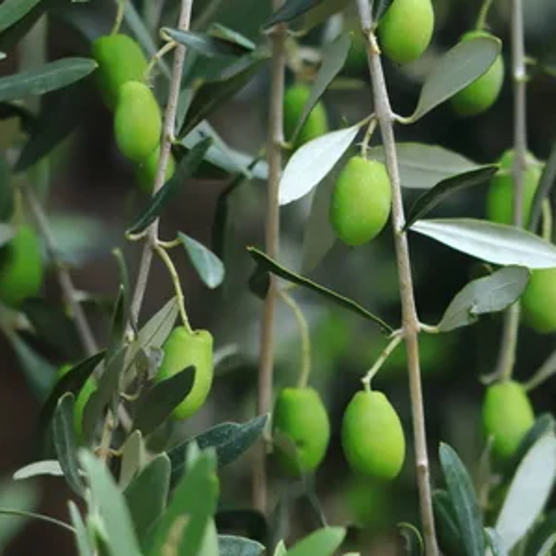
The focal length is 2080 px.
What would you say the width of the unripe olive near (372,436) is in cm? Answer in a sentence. Side to side, the width of the unripe olive near (372,436) is about 1.5 centimetres.
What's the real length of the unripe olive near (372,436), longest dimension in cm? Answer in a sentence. The maximum extent of the unripe olive near (372,436) is roughly 2.3 centimetres.
